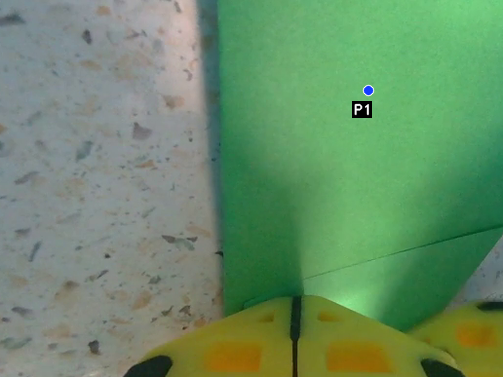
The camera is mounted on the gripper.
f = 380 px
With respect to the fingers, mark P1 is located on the right.
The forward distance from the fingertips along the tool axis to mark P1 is 1.2 centimeters.
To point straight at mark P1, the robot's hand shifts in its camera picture up.
